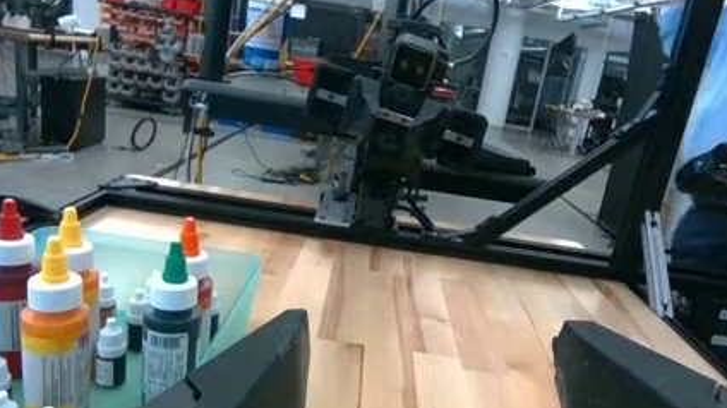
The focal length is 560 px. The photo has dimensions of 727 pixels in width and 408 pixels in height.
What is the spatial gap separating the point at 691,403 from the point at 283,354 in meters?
0.057

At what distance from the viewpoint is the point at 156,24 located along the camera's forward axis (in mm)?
3678

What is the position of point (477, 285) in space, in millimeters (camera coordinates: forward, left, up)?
(501, -105, -75)

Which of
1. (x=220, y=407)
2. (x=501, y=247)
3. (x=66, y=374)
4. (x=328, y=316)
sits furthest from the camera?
(x=501, y=247)

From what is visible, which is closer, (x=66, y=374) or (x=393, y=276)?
(x=66, y=374)

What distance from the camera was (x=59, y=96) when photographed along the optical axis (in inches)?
126.57

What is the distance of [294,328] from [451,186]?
2.217 feet

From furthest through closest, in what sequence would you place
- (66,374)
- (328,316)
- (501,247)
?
(501,247)
(328,316)
(66,374)

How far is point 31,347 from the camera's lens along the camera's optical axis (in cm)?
26.7

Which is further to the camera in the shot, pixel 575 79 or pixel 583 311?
pixel 575 79

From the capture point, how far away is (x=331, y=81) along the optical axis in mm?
593

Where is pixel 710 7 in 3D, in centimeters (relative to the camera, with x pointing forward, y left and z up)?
(58.6, -37.1, 20.9)

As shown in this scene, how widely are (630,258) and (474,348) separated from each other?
0.323 metres

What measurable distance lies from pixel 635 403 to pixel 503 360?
335 millimetres

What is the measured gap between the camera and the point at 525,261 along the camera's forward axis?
1.965 feet

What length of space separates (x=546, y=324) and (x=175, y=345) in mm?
303

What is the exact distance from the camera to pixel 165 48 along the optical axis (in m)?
3.713

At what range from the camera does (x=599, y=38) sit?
11.727ft

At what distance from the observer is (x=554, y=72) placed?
3.711 meters

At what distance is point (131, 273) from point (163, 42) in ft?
11.854

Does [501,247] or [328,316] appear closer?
[328,316]

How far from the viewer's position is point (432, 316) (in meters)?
0.437

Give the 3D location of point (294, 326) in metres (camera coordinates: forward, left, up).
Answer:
(0.095, 0.012, -0.021)
